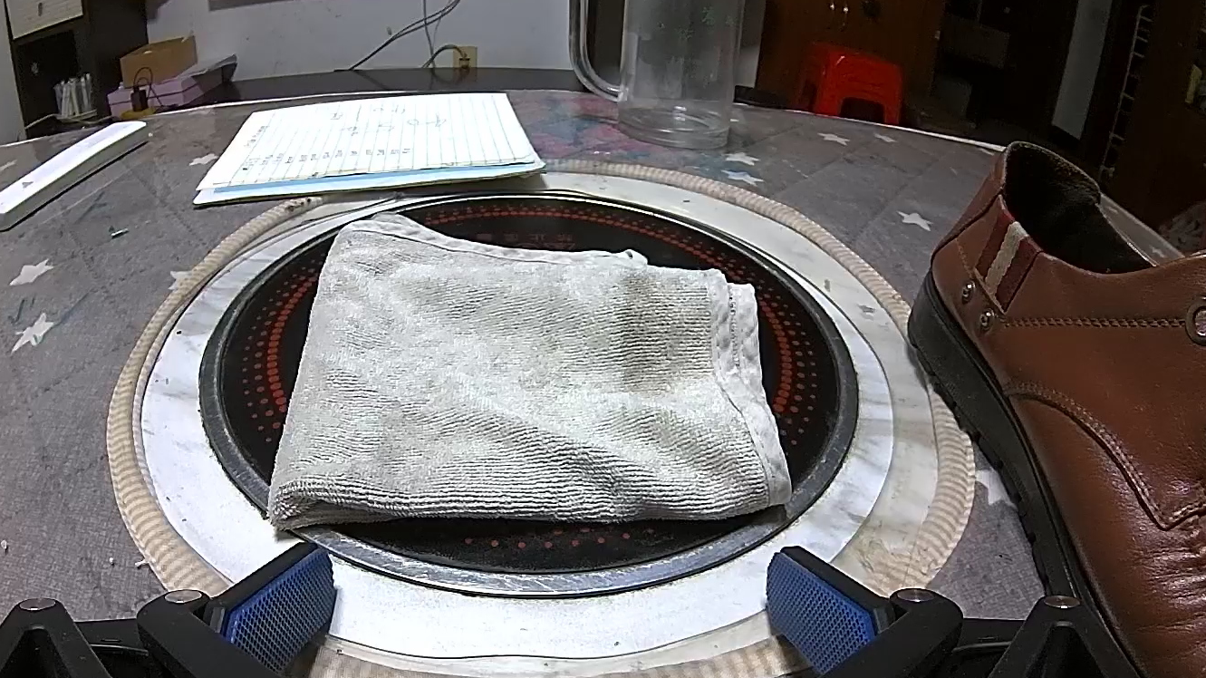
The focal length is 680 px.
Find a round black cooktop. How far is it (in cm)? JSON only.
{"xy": [249, 366], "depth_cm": 20.8}
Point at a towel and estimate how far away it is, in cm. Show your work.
Pixel: (466, 378)
Edge pixels: (298, 372), (759, 362)
Size in pixels = √((759 − 298)² + (372 − 362)²) = 461 px
Physical size ≈ 13.8 cm
Depth = focal length × physical size ÷ size in pixels = 680 × 13.8 ÷ 461 = 20.4 cm
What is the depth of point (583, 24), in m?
0.403
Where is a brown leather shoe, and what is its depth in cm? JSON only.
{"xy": [1115, 382], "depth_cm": 12.6}
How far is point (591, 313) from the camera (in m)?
0.208
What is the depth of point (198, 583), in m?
0.141
